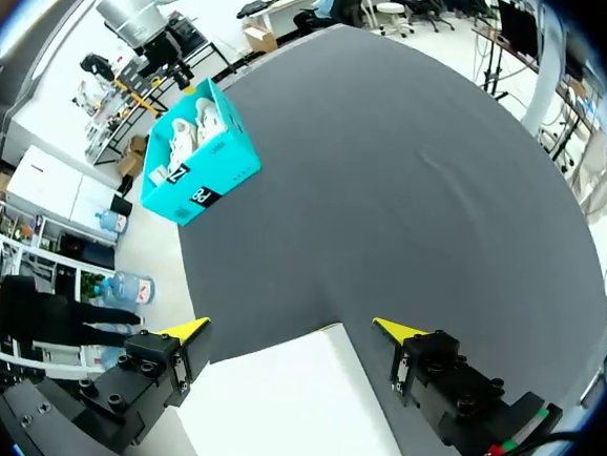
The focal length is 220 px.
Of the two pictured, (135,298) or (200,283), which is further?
(135,298)

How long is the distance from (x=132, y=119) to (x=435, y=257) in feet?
12.586

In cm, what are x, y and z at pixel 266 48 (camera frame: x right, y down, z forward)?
(-38.7, -205.3, 189.3)

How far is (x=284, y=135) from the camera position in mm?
544

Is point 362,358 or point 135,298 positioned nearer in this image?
point 362,358

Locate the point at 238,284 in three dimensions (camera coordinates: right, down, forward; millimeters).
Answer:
(-135, 117, 441)

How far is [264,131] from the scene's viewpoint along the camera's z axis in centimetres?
57.7

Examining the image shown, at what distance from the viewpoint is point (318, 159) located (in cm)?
47.8

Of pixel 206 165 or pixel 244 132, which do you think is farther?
pixel 244 132

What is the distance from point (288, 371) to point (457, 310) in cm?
28.4

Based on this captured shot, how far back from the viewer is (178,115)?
0.631 meters

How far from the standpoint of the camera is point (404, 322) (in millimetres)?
313

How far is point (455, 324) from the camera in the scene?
0.915 ft

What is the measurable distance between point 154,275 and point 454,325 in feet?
7.000

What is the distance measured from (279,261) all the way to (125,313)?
78.31 inches

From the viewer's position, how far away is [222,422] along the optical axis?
24.8cm

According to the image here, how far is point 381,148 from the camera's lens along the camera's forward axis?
43.2cm
